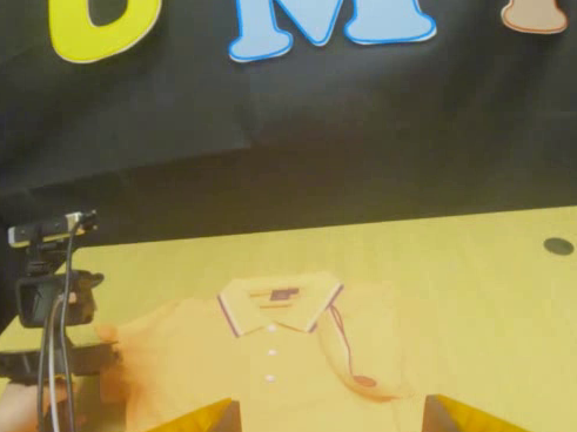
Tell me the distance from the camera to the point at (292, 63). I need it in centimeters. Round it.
The point at (292, 63) appears at a camera distance of 60 cm.
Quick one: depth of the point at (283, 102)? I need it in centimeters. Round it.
The distance from the camera to the point at (283, 102) is 63 cm.
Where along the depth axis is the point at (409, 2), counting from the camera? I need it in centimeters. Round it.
The camera sees the point at (409, 2) at a depth of 52 cm.
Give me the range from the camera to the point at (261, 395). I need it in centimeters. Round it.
In this image, the depth of the point at (261, 395) is roughly 35 cm.
